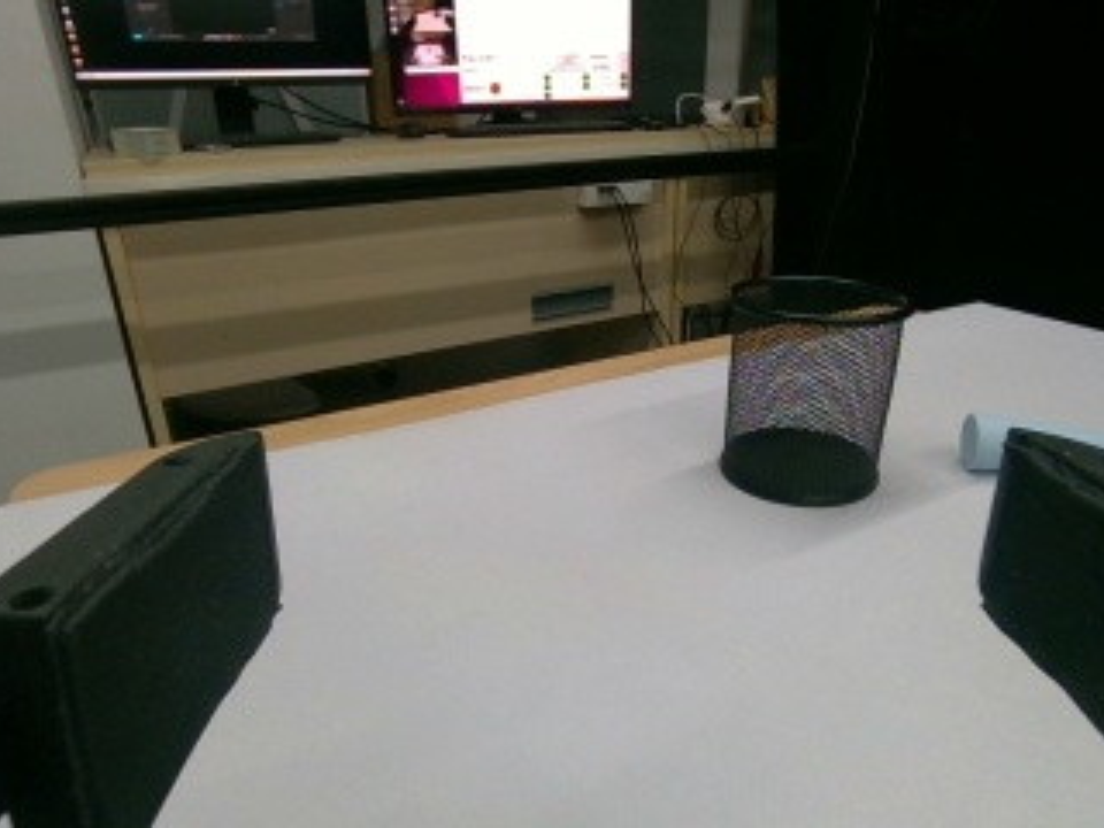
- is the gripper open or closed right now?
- It's open, with the two jaws spread wide apart.
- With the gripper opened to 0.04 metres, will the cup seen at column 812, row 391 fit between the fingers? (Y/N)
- N.
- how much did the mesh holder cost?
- Can't tell that from a photo.
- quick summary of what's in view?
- A black mesh holder and a pale blue cylindrical object sit on a white-covered table between two dark gripper jaws, with two monitors on a desk behind.
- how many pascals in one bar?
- One bar is 100,000 pascals.
